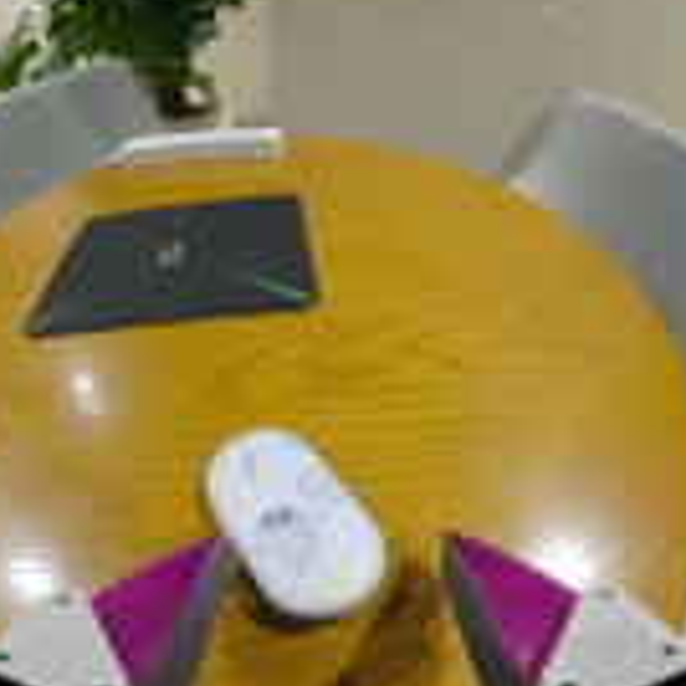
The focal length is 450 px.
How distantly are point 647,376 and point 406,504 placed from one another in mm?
234

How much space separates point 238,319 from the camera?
12.52 inches

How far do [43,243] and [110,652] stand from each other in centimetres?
47.5

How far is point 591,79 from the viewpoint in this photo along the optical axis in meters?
0.908

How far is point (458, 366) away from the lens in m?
0.295

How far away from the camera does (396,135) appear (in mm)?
1026

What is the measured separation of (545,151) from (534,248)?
0.664 metres

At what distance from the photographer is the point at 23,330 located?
304mm

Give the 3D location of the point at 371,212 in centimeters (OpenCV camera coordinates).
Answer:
(2.9, -13.6, 45.2)

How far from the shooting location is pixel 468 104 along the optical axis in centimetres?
97.7

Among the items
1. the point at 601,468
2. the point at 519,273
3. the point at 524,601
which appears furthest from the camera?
the point at 519,273

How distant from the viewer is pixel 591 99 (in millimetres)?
846

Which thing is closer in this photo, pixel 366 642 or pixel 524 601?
pixel 524 601

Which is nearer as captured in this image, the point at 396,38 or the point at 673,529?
the point at 673,529

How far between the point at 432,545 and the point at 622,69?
1.328m

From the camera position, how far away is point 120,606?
0.309 ft

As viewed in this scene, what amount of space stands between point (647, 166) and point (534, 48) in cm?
40.1

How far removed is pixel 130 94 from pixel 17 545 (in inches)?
47.85

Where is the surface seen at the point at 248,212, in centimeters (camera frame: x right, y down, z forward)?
(-9.5, -13.4, 43.6)

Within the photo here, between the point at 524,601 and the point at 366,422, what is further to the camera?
the point at 366,422

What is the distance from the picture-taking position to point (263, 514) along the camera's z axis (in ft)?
0.621

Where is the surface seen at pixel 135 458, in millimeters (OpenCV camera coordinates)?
(-118, 64, 229)

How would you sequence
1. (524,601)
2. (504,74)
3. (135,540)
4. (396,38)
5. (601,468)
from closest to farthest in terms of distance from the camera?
(524,601) < (135,540) < (601,468) < (396,38) < (504,74)
